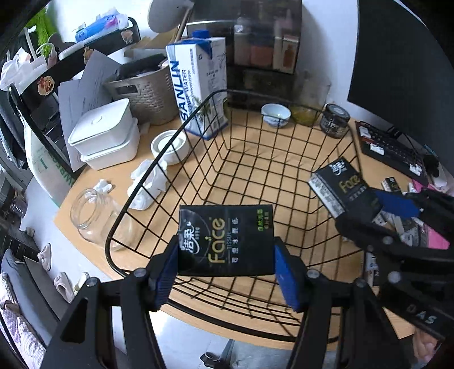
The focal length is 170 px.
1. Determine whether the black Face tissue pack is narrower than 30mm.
no
